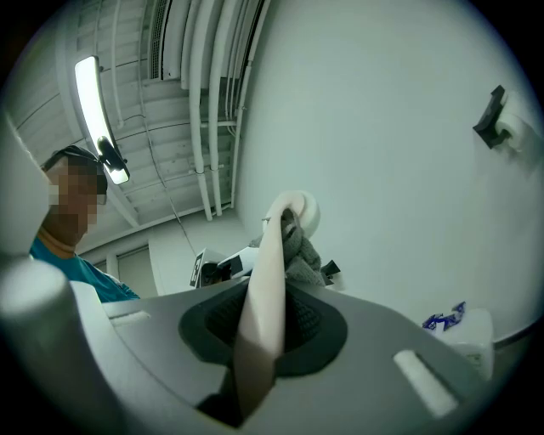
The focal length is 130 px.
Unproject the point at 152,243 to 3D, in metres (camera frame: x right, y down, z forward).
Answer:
(-1.826, 0.469, 1.558)

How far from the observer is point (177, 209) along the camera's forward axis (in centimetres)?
181.3

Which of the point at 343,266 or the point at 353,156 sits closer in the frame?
the point at 353,156

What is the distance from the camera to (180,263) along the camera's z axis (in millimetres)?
1498

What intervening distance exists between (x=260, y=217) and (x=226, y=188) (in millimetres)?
1097

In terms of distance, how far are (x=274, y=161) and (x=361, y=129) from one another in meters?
0.65

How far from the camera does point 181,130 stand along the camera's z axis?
3.718 ft

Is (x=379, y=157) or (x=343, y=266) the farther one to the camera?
(x=343, y=266)

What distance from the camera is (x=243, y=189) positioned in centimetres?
161.1

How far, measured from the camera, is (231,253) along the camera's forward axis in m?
1.75

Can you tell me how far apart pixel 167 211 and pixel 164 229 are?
0.995 ft

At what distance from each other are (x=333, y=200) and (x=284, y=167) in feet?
1.43

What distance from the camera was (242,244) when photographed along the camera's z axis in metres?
1.86

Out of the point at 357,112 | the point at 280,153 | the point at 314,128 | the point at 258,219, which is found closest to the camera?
the point at 357,112

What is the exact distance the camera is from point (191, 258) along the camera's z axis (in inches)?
62.36

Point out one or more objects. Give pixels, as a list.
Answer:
- handle (263, 293)
- cloth (298, 245)

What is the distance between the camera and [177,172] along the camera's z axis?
1.47m

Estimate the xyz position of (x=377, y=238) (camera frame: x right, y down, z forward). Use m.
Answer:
(0.511, 0.118, 0.496)
